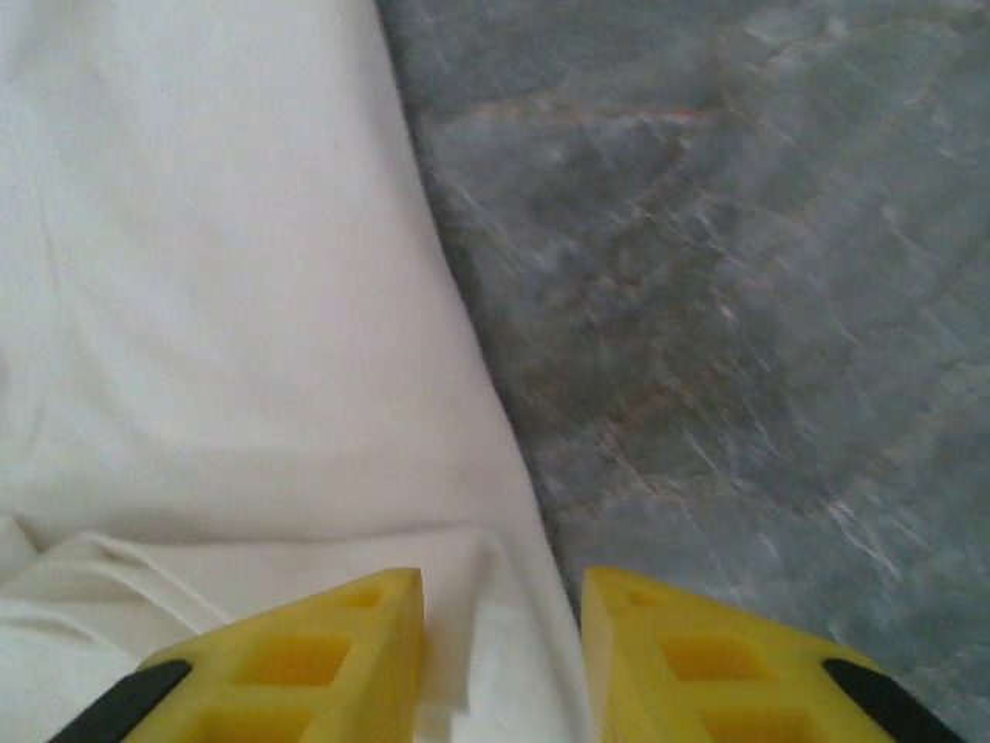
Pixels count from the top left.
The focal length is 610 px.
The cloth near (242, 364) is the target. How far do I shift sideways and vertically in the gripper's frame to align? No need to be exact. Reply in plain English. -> Aligning the claw with the cloth near (242, 364) in the gripper's frame takes 5 cm left and 2 cm up.
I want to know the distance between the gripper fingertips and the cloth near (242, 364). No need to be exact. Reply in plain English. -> From the fingertips, the distance to the cloth near (242, 364) comes to 7 cm.
